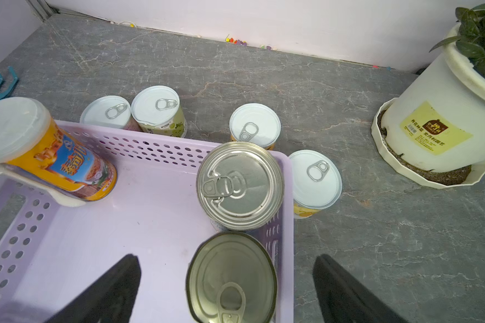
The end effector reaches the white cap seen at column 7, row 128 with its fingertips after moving 7.8 inches to the left, 1.5 inches up and 3.9 inches forward.
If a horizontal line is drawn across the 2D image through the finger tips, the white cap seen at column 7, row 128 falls above it.
